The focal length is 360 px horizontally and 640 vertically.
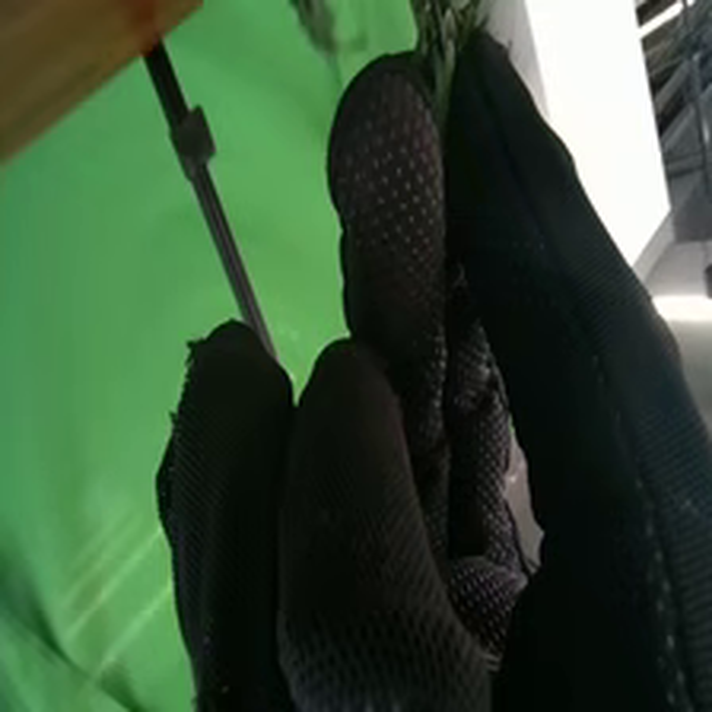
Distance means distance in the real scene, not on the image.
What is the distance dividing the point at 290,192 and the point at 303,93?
19.9 centimetres

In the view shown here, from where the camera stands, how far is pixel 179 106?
14.26 inches

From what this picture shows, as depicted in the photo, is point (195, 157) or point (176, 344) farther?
point (176, 344)

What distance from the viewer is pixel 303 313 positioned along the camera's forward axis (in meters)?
1.252

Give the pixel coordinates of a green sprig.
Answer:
[446, 20]

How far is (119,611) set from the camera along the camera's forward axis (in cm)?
110.5

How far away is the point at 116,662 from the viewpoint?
1.105 m

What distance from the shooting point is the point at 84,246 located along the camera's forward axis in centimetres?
94.7

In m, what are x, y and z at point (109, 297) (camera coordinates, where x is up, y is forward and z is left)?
(0.089, 1.001, 0.702)

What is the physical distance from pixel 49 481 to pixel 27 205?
17.70 inches

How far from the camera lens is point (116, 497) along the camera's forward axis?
109.0cm

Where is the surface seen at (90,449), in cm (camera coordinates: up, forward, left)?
(-16.0, 105.4, 79.7)

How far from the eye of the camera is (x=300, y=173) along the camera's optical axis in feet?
4.048

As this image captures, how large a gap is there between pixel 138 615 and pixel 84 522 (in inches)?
8.94

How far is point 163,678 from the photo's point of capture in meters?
1.160

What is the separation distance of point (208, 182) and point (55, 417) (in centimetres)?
97.2

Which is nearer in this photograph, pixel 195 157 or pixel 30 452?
pixel 195 157
